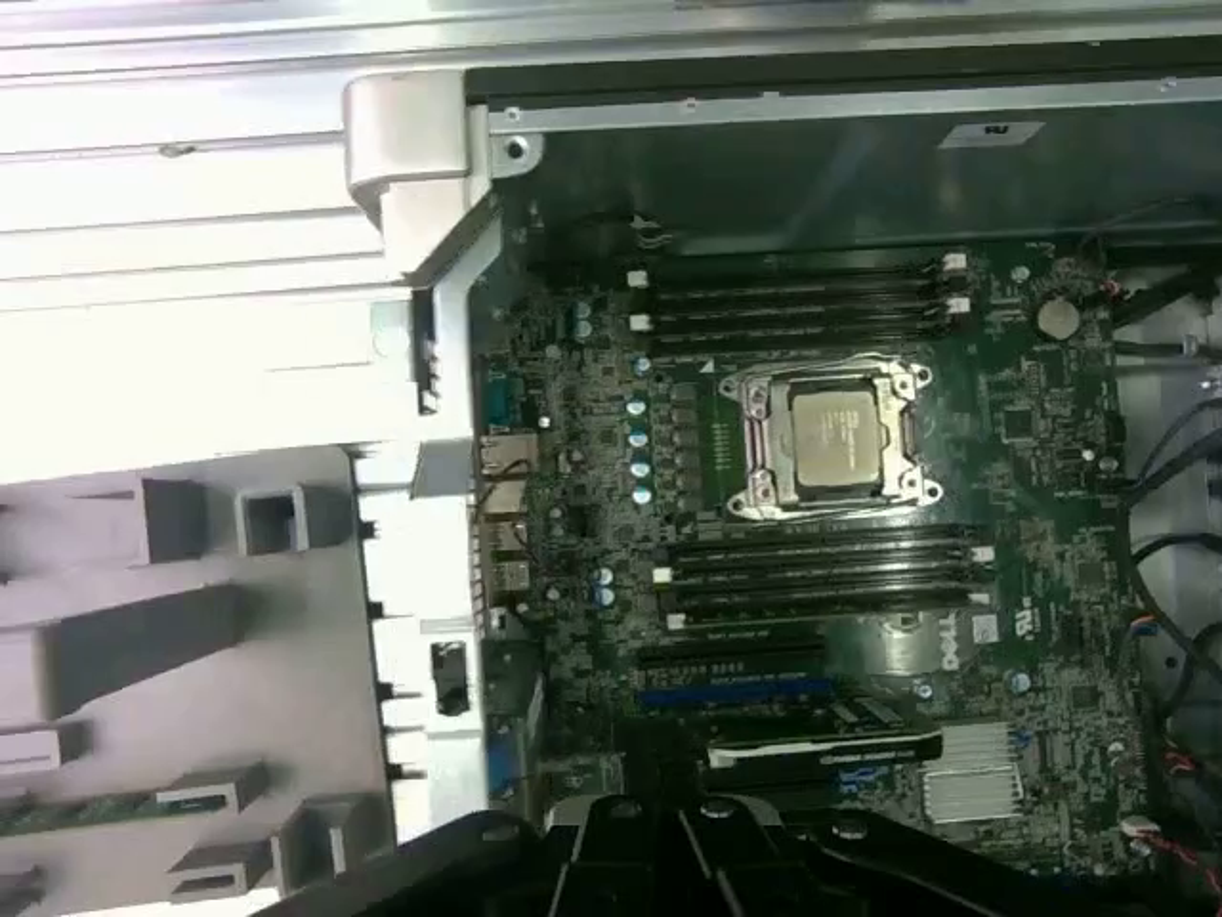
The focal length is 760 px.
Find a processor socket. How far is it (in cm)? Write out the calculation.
Location: (825, 425)
Opposite edges: (825, 364), (836, 513)
Span in the image = √((836 − 825)² + (513 − 364)²) = 149 px
Physical span ≈ 7.0 cm
Depth = focal length × physical span ÷ span in the image = 760 × 7.0 ÷ 149 = 35.7 cm
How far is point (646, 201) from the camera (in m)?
0.291
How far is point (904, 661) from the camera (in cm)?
35.8
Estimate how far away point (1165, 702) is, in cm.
35.9
